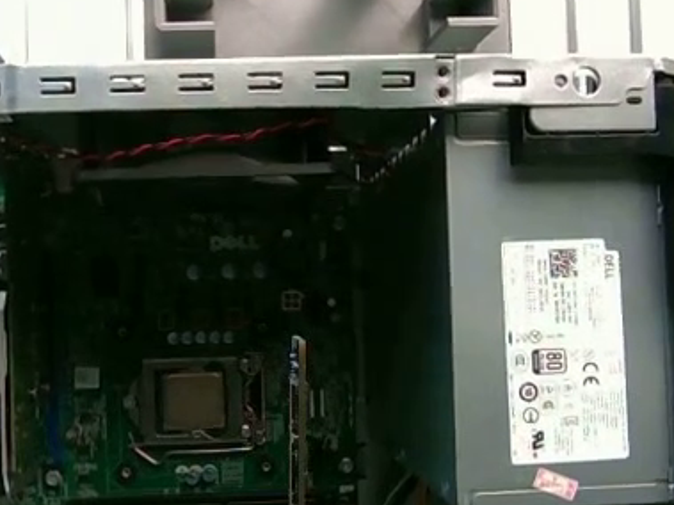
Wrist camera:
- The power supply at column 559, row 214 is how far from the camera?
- 259mm
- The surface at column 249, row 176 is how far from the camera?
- 251mm
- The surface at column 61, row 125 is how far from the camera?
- 233mm
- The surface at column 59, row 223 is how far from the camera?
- 365mm
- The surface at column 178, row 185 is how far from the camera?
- 279mm
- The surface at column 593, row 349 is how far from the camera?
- 257mm
